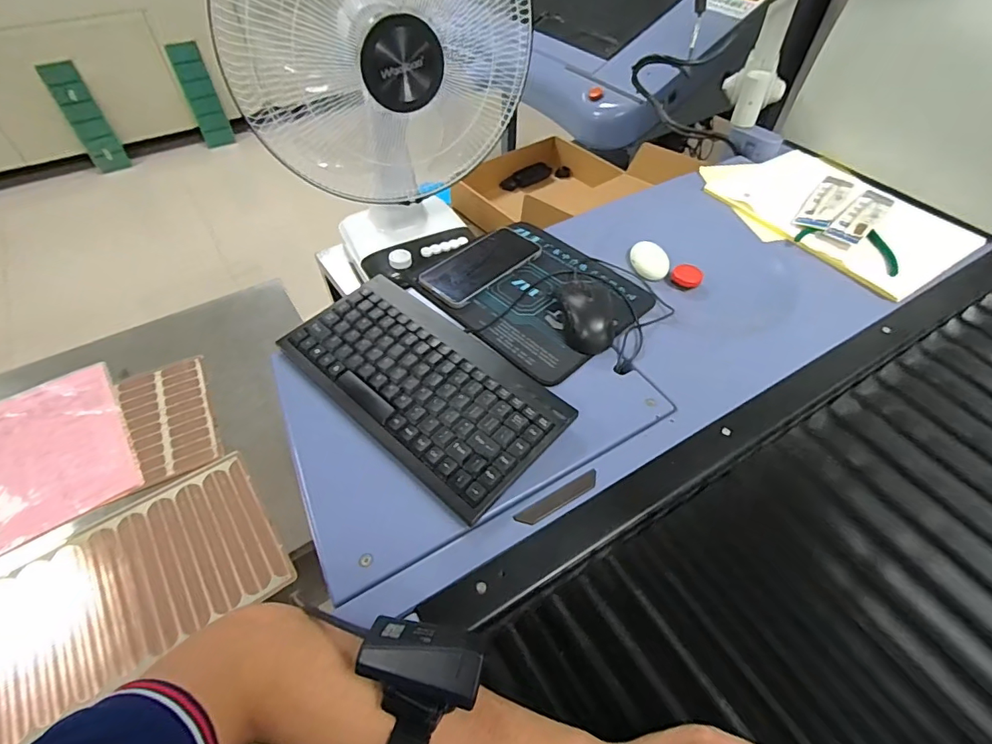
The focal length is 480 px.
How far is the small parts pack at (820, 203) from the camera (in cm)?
72.1
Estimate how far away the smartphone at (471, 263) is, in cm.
61.3
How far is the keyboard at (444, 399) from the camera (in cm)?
48.7
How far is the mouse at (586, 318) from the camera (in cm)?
55.3
